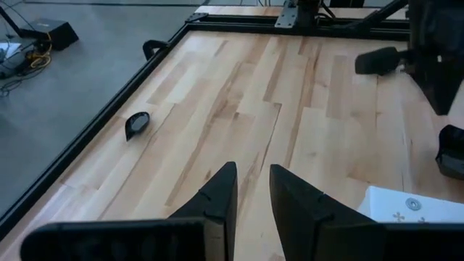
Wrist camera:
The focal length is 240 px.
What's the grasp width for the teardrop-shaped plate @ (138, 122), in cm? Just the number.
5.6
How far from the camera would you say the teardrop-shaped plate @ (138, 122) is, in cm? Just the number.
49.1
